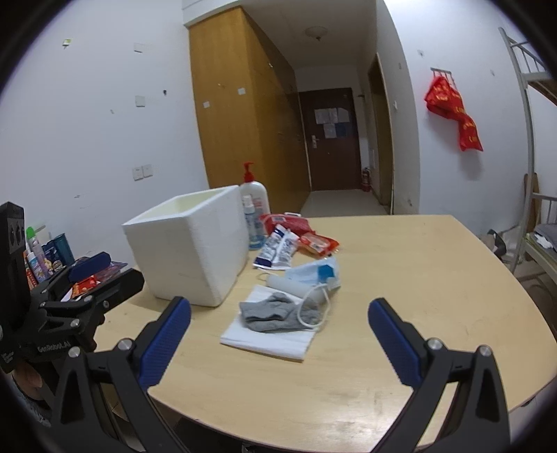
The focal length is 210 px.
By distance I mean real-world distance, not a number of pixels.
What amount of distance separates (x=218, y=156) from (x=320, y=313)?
1833mm

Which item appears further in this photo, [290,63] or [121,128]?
[290,63]

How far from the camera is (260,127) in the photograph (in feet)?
5.436

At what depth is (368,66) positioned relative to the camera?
2053 mm

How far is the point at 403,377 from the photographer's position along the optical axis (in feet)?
0.203

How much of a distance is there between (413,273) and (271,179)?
1.734 metres

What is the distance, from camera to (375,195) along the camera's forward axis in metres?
3.397

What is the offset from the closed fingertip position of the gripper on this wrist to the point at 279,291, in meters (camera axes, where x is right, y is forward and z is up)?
(-0.001, 0.216, -0.053)

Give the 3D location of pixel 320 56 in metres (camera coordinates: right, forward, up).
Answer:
(0.712, 2.623, 3.085)

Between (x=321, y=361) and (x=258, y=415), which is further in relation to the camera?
(x=321, y=361)

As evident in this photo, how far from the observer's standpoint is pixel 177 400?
6.73 inches

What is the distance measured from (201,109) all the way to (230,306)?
194.4 cm

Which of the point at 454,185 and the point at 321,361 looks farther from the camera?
the point at 454,185

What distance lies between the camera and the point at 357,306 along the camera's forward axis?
28.5 cm

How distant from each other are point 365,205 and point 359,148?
4.514 ft

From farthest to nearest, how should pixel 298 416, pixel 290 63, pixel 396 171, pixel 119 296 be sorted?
1. pixel 290 63
2. pixel 396 171
3. pixel 298 416
4. pixel 119 296

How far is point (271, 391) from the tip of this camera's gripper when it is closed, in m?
0.141

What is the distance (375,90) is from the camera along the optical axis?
2.205 meters

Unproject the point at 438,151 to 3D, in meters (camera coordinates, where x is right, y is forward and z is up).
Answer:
(1.212, 1.193, 0.653)

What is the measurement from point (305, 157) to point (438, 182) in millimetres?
2827

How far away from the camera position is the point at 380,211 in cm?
270.3

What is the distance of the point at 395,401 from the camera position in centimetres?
14.1

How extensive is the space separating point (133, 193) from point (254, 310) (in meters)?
1.285

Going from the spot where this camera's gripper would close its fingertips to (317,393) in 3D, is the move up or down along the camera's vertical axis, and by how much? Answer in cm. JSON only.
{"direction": "down", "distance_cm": 12.5}

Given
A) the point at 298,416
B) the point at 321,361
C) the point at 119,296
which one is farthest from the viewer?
the point at 321,361

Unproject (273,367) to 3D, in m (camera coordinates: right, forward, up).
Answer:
(-0.006, 0.216, -0.151)

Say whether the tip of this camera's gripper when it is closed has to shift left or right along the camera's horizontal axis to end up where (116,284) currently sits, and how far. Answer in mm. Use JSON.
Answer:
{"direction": "left", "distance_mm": 114}
